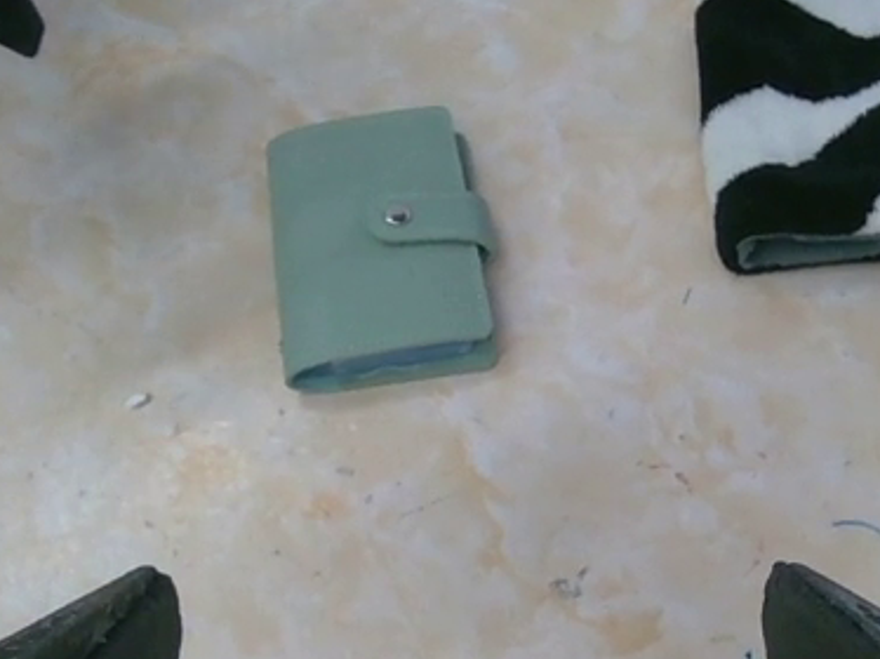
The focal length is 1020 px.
Prompt: What's the minimum gripper opening that fits around the card holder at [375, 208], in centimetres? Leave out the unit.
Response: 7.9

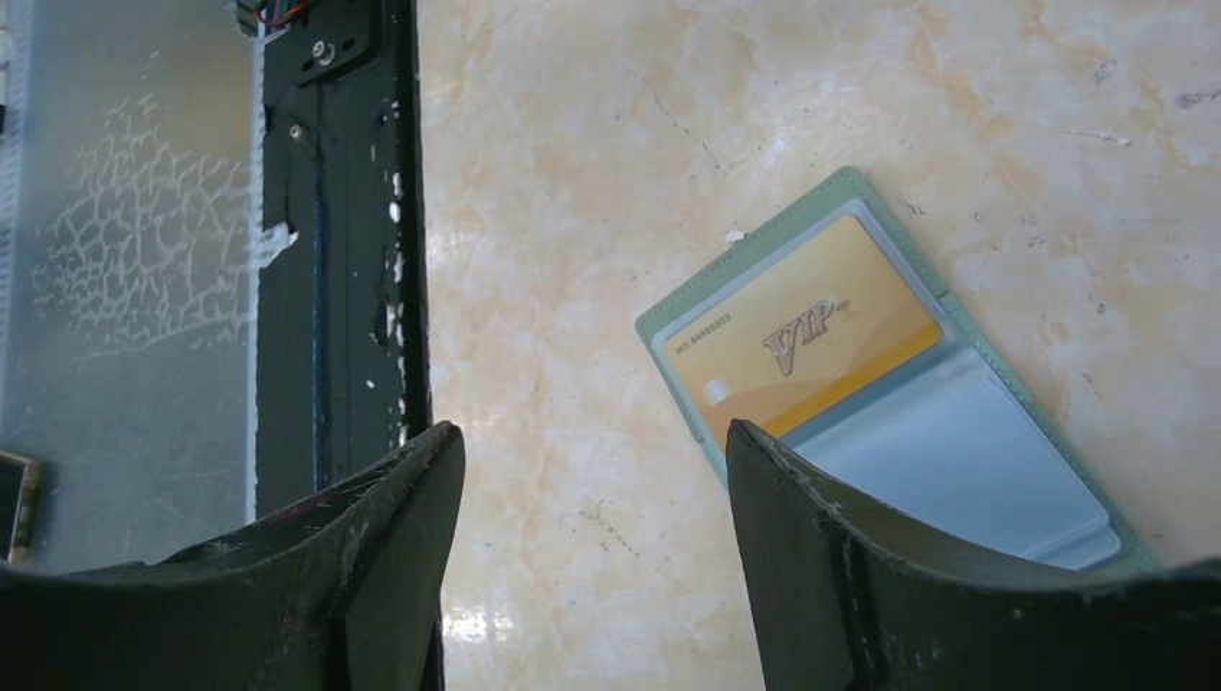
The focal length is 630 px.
Prompt: What's the minimum gripper opening that fits around the gold card at [824, 323], in centimetres? Leave out the unit.
Response: 5.4

